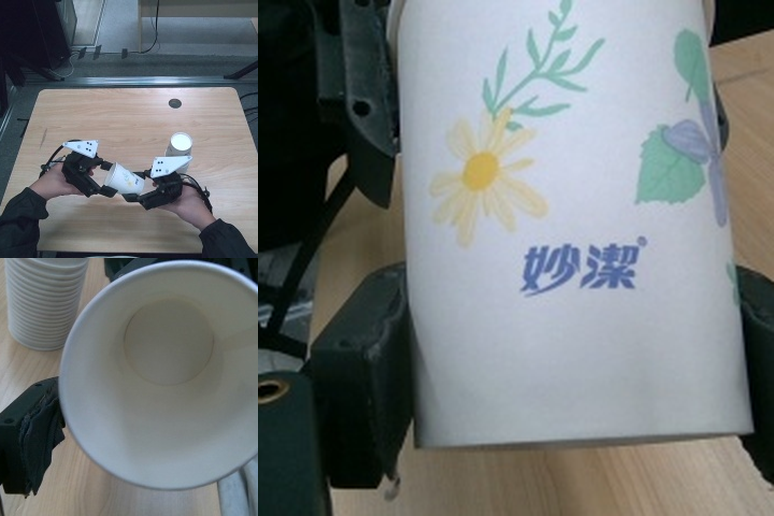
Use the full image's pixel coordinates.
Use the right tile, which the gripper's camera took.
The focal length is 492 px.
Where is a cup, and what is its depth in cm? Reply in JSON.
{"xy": [574, 226], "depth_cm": 7.1}
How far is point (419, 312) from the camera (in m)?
0.08
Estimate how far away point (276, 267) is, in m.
1.29
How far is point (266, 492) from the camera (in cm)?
5.2
